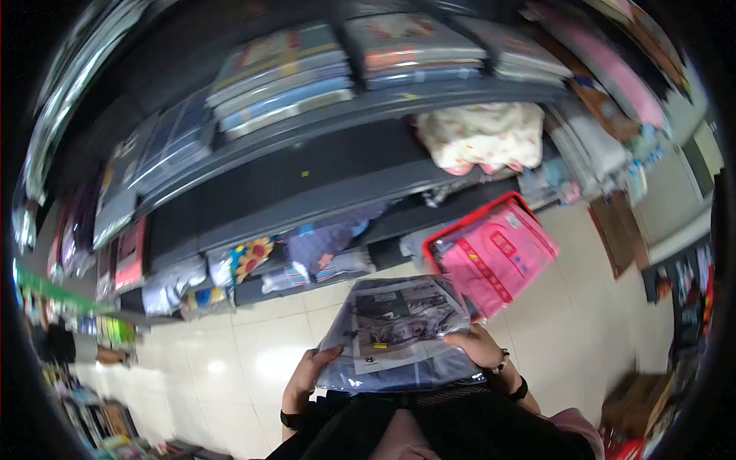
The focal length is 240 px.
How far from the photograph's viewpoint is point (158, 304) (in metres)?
0.77

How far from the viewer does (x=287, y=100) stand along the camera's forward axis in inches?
13.84

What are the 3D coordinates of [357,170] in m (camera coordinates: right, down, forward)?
(-0.043, -0.184, 0.745)

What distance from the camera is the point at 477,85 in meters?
0.41

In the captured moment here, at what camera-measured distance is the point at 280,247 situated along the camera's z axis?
0.85m

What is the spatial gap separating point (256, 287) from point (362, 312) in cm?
96.8

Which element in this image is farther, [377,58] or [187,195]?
[187,195]

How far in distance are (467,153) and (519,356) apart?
4.156 feet

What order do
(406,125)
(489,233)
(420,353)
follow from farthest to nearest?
1. (406,125)
2. (489,233)
3. (420,353)

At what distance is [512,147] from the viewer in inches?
23.87

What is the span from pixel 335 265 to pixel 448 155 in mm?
802

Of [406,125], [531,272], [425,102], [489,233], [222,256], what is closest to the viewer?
[425,102]

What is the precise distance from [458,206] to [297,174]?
2.373 ft

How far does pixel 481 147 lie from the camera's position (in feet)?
1.98

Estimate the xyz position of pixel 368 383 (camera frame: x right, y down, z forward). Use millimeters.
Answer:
(-4, 232, 297)

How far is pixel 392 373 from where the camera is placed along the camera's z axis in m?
0.30

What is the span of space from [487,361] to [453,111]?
65.5 centimetres

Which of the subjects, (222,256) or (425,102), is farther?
(222,256)

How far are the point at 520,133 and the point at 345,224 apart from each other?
67.8 centimetres

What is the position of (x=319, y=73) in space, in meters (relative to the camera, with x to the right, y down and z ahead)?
(-0.085, -0.254, 0.321)

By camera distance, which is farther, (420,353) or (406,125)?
(406,125)

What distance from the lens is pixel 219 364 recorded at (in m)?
1.25

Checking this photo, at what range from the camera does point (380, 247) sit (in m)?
1.22
